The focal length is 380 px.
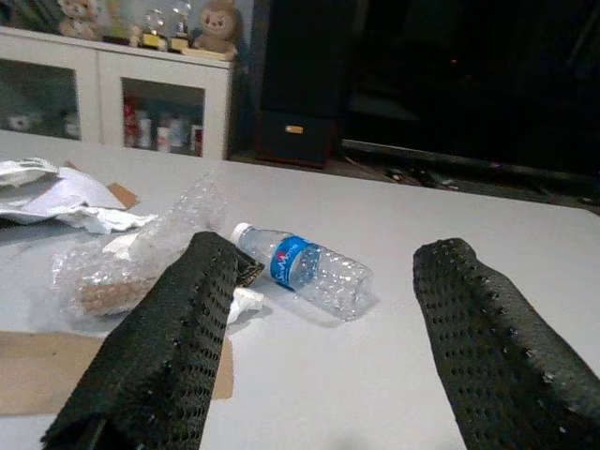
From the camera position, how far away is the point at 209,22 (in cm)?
127.2

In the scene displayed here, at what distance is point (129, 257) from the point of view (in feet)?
0.926

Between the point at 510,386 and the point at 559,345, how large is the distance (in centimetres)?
1.0

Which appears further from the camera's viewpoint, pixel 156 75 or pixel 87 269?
pixel 156 75

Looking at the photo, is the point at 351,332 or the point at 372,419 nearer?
the point at 372,419

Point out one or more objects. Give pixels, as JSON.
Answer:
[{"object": "crushed clear plastic bottle", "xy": [305, 268]}]

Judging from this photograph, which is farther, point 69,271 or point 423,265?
point 69,271

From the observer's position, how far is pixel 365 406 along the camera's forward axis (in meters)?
0.257

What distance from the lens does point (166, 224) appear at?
11.36 inches

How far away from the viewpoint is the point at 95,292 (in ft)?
0.912

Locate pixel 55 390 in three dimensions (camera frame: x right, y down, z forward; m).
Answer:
(-0.144, 0.102, 0.232)

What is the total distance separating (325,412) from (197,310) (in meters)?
0.213

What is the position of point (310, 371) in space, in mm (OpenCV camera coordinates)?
(11, 109, 279)

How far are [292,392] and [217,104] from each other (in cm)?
99.2

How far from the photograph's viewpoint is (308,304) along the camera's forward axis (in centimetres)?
35.6

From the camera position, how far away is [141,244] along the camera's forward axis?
11.21 inches

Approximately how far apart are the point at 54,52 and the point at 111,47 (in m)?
0.151

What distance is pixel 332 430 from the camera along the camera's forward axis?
0.774 ft
